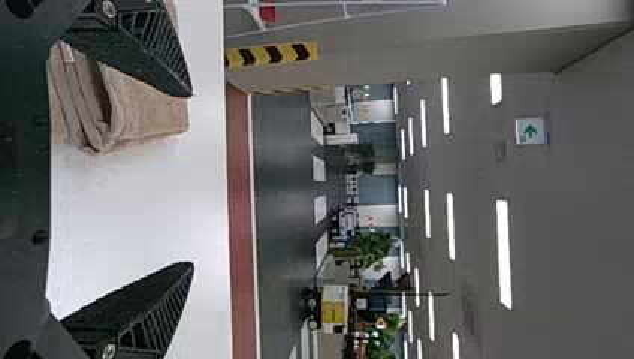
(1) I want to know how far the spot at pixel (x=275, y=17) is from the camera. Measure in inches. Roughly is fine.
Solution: 81in
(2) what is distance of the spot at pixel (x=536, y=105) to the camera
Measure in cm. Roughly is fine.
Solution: 301cm
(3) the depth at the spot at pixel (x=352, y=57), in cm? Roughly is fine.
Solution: 225cm
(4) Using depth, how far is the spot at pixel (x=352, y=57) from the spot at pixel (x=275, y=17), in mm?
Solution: 570mm
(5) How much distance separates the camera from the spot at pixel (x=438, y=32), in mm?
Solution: 2027mm
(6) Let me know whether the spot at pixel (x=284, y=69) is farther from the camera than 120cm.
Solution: yep
